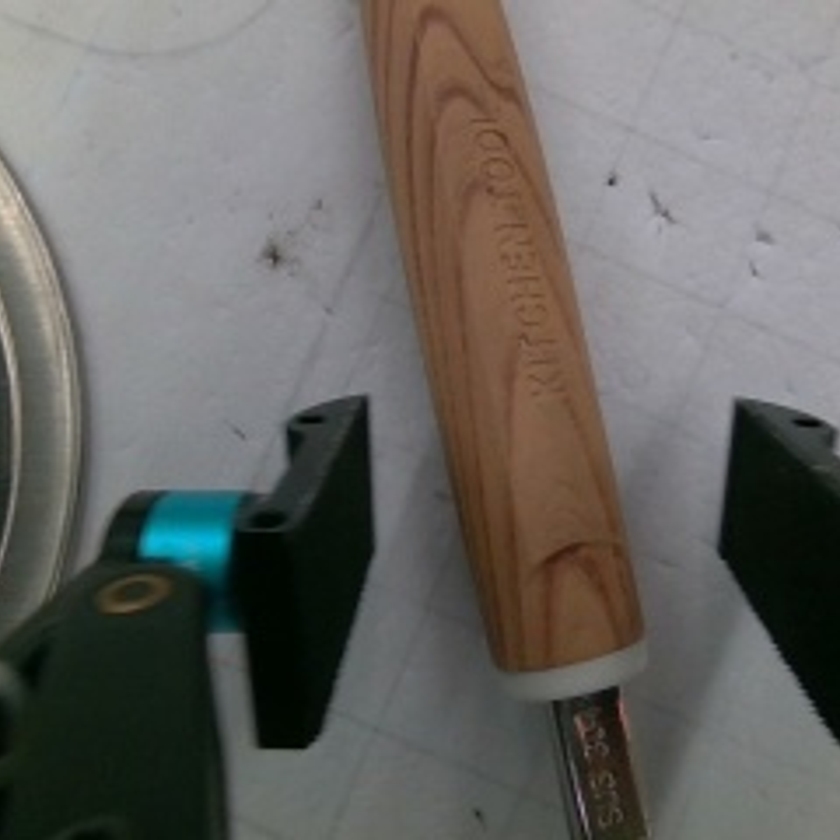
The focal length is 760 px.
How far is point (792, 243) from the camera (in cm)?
11.7
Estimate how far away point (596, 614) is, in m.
0.09
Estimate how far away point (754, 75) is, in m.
0.12
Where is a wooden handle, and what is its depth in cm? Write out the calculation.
Position in the image: (463, 155)
Edge pixels: (424, 342), (575, 310)
Apparent span = √((575 − 424)² + (342 − 310)²) = 154 px
Real span ≈ 2.0 cm
Distance = focal length × real span ÷ apparent span = 760 × 2.0 ÷ 154 = 9.9 cm
